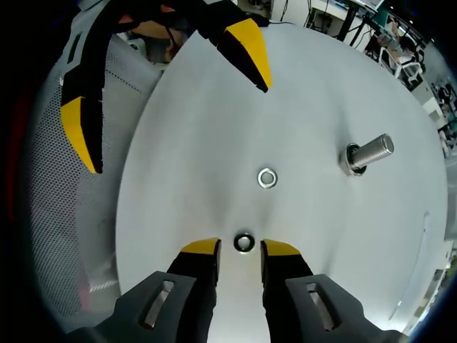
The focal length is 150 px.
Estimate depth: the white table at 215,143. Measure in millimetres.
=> about 146 millimetres
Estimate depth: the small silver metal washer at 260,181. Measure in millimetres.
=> about 135 millimetres
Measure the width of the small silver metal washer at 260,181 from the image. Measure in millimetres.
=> about 18 millimetres
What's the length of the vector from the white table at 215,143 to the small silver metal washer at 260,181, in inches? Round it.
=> about 2 inches
